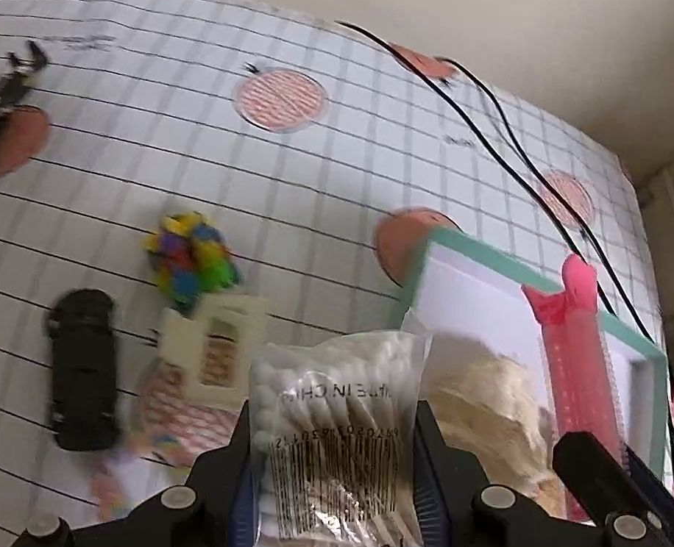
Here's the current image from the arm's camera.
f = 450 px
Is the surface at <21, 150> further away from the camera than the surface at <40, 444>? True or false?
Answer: true
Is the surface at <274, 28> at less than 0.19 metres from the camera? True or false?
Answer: false
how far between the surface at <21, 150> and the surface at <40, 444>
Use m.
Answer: 0.183 metres
